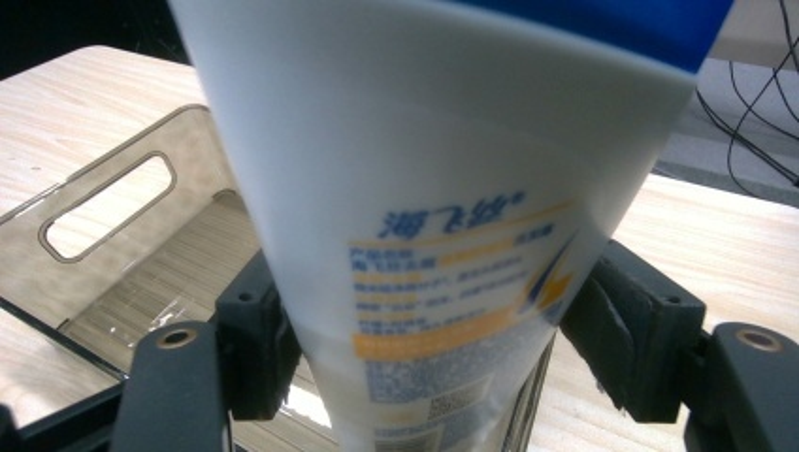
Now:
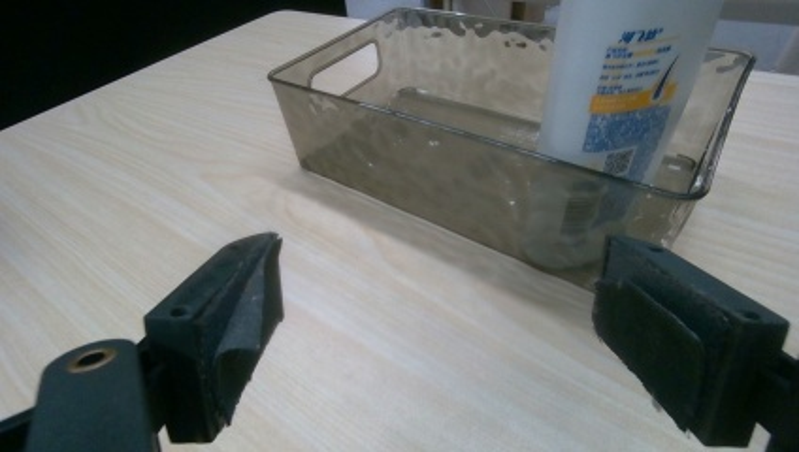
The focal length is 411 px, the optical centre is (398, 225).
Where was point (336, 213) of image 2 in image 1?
hidden
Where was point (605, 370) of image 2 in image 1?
out of view
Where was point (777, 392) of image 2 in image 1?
on the gripper
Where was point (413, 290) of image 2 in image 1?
out of view
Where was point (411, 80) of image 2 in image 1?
[227, 181]
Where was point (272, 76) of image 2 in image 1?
out of view
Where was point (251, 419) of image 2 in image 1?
out of view
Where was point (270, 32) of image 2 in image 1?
[69, 84]
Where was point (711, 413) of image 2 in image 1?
on the gripper
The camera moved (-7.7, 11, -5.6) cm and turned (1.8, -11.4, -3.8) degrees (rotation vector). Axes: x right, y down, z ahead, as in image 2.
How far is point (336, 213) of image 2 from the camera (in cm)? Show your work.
Same point in image 1: hidden, so can't triangulate
Depth ≈ 28.7 cm
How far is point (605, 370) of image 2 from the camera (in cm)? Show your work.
Same point in image 1: out of view, so can't triangulate
Depth ≈ 18.9 cm
